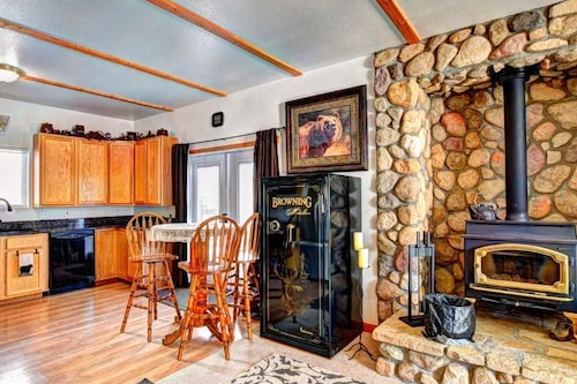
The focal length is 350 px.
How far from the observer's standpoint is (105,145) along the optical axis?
17.6 ft

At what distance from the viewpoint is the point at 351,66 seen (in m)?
3.59

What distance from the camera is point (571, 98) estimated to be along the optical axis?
3.09 meters

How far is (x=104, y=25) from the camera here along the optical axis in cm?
266

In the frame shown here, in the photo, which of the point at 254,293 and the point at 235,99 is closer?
the point at 254,293

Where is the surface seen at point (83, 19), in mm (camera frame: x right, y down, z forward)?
(-1550, -1307, 2533)

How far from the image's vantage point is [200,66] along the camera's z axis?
3.56m

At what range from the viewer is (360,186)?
3.50 m

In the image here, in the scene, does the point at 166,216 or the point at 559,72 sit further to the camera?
the point at 166,216

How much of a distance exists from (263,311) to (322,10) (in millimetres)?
2622

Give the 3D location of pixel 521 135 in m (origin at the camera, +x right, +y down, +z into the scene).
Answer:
(1.85, -0.45, 2.93)

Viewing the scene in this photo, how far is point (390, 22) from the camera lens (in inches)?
111

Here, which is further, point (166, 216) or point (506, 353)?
point (166, 216)

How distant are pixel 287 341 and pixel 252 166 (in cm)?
225

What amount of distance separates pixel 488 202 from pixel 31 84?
5.13 m

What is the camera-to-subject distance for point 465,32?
2.95 meters

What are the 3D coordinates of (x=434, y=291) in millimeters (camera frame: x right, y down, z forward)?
(1290, 885, 3228)

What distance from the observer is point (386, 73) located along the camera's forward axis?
131 inches

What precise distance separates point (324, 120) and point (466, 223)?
1.64 m

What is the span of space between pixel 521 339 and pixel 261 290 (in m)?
2.03

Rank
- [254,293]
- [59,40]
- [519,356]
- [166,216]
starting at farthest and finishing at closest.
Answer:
[166,216], [254,293], [59,40], [519,356]

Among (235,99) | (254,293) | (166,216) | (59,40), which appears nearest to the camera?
(59,40)

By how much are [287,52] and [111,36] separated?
1.55 metres
